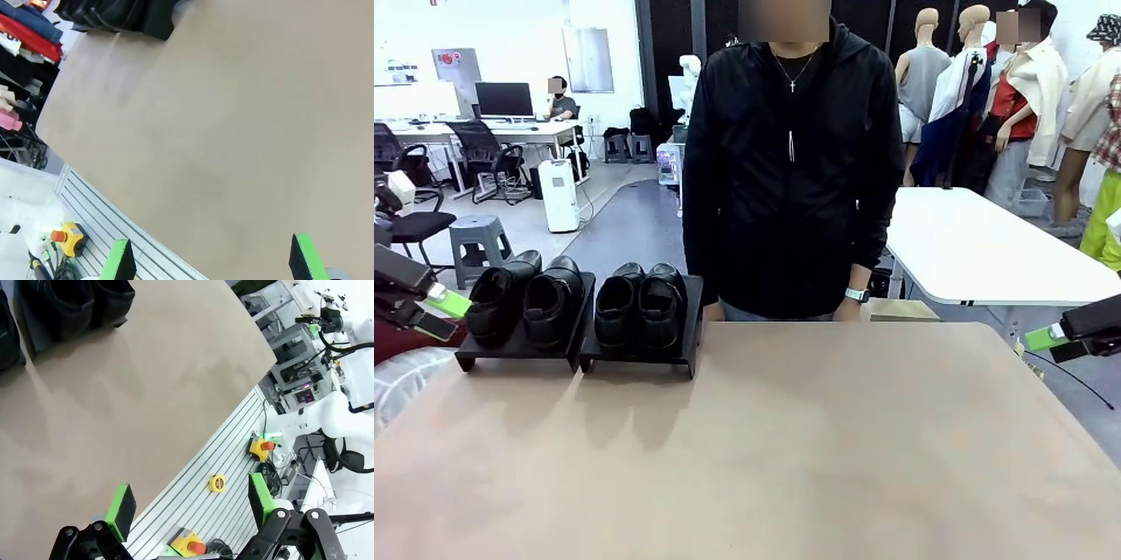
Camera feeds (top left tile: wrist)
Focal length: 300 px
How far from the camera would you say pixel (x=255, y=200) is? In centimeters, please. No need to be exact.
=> The camera is 41 cm from pixel (x=255, y=200).
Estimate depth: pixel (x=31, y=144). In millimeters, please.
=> I'd say 3076 mm.
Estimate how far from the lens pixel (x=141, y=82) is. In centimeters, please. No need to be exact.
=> Close to 66 cm.
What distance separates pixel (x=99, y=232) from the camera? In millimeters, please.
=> Approximately 806 mm.
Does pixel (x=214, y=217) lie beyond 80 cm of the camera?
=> No.
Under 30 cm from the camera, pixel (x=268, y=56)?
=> No.
